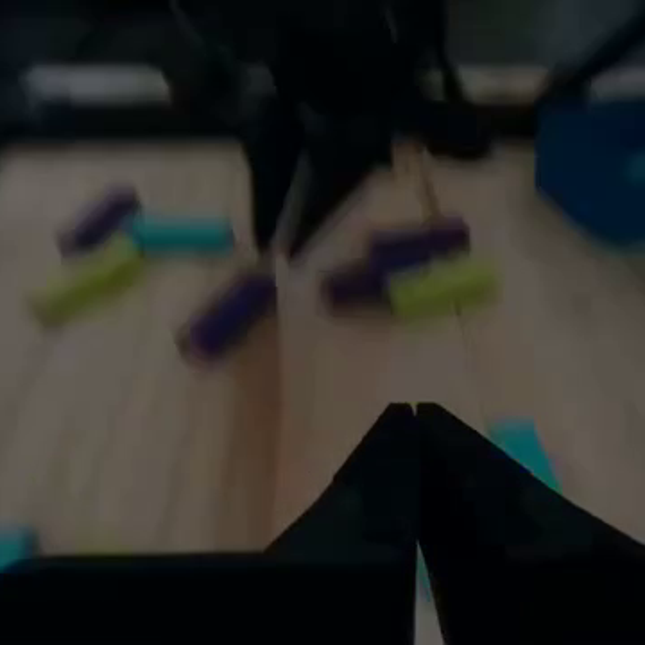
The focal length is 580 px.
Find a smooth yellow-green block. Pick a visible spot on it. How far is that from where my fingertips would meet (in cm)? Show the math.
Where the fingertips would meet: pixel (419, 429), depth ~ 11.0 cm
Smooth yellow-green block: pixel (455, 283), depth ~ 38.7 cm
Forward = object depth - fingertip depth = 38.7 - 11.0 = 27.7 cm
Right of the fingertips ~ 5.0 cm
Down from the fingertips ~ -4.8 cm
Distance = sqrt(forward**2 + right**2 + down**2) = sqrt(27.7**2 + 5.0**2 + (-4.8)**2) = 28.6 cm
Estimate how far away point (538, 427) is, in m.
0.318
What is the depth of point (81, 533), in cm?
26.6
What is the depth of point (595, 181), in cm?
43.3
